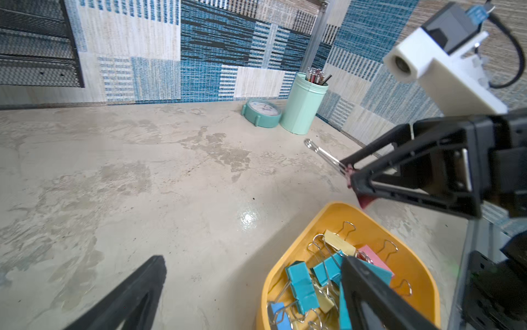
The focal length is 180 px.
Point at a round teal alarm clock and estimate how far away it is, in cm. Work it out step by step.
Pixel: (260, 111)
Edge pixels: (243, 106), (279, 120)
Size in pixels = sqrt((279 - 243)^2 + (120 - 106)^2) = 39 px
Real size ≈ 12.2 cm
Distance from the camera = focal length * real size / size in pixels = 180 * 12.2 / 39 = 56.3 cm
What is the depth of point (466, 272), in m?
0.351
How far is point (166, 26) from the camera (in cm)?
47.5
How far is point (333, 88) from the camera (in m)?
0.771
